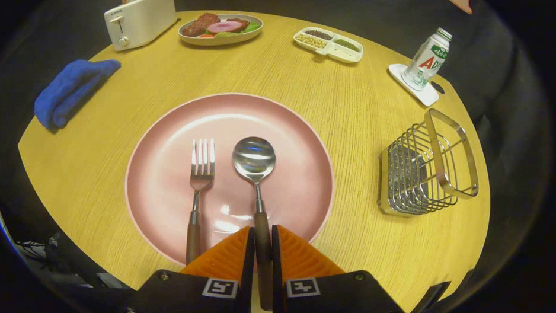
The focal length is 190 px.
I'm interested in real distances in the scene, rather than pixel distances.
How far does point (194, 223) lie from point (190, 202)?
31mm

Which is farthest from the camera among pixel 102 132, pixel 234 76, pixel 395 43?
pixel 395 43

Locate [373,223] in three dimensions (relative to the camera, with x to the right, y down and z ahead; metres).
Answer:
(0.101, 0.080, 0.176)

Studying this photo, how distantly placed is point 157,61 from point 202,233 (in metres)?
0.38

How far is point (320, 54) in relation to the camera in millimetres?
344

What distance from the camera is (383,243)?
164 mm

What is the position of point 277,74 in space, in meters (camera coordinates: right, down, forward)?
(0.000, -0.160, 0.305)

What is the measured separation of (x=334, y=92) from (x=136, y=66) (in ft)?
1.33

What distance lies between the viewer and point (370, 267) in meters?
0.15

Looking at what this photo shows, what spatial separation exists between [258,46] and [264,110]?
0.839 feet

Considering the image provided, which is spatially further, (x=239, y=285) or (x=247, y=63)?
(x=247, y=63)

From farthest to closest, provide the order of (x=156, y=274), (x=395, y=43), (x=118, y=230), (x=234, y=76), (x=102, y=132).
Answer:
1. (x=395, y=43)
2. (x=234, y=76)
3. (x=102, y=132)
4. (x=118, y=230)
5. (x=156, y=274)

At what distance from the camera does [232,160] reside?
0.19 meters

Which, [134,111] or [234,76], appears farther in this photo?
[234,76]

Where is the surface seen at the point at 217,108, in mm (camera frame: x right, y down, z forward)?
(-69, -62, 207)

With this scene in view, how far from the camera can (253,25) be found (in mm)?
359

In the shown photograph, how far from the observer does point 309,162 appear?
19.7cm

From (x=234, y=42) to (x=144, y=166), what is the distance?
327mm

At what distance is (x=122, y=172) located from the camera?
0.17 m

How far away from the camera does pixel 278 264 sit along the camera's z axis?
0.09 meters

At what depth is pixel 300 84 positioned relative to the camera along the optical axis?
0.965 ft

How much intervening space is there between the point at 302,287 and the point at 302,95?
0.27 m

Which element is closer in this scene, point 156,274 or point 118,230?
point 156,274
